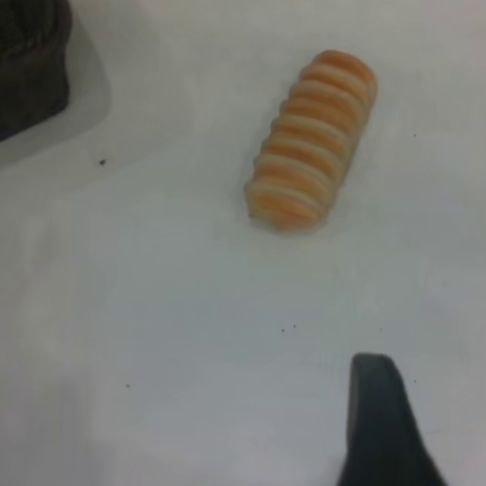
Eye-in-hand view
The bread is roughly 6.2 cm across.
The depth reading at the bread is 43.4 cm.
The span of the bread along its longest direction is 13.9 cm.
